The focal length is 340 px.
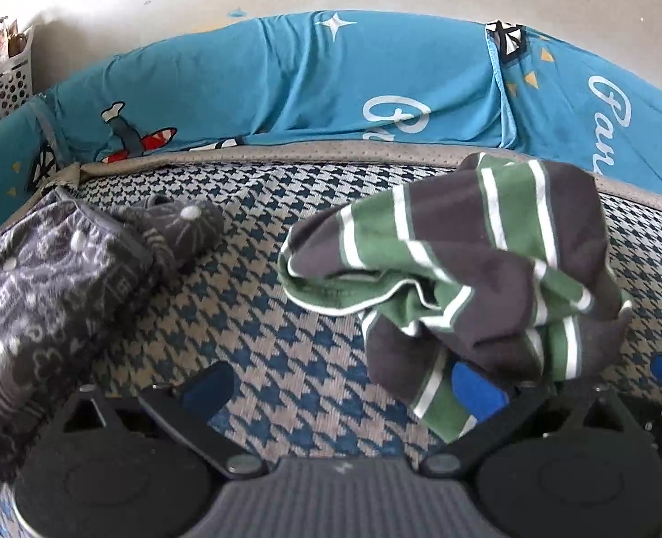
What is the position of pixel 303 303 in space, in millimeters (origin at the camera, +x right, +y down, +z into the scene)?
(-17, 21, 203)

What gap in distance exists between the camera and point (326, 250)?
178 mm

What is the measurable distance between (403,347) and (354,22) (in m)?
0.36

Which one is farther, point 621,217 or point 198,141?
point 198,141

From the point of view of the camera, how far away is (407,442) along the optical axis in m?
0.16

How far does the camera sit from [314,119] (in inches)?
14.79

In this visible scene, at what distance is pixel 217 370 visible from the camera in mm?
124

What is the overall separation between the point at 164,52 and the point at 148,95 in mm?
65

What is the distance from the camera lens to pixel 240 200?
31.2cm

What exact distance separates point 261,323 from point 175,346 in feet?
0.20

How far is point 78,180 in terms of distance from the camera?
0.38 m

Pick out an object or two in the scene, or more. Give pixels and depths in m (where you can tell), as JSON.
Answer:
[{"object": "blue houndstooth mat", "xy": [263, 330], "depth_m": 0.216}, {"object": "dark grey patterned garment", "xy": [41, 290]}, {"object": "white perforated basket", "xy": [1, 86]}]

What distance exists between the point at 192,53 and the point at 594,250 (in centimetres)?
47.2

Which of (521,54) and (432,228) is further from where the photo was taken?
(521,54)

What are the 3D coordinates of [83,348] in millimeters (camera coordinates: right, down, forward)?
(-168, 51, 177)

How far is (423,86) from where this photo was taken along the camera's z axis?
13.29 inches

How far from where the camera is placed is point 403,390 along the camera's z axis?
6.67 inches

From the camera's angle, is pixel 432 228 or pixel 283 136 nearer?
pixel 432 228
